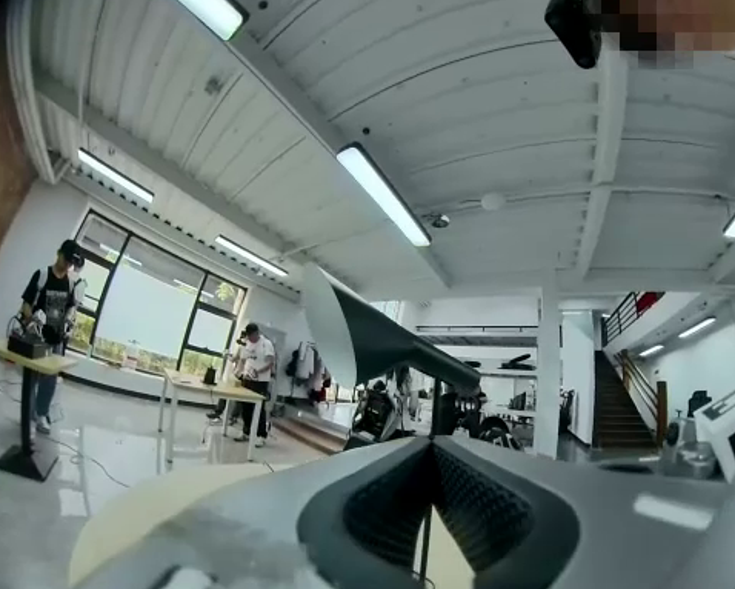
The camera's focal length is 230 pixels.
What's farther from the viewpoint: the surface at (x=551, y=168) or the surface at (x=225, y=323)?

surface at (x=225, y=323)

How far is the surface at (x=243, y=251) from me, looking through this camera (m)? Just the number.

2.77

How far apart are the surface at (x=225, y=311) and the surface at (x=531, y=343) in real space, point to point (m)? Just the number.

4.52

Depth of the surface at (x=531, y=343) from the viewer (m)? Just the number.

1.86

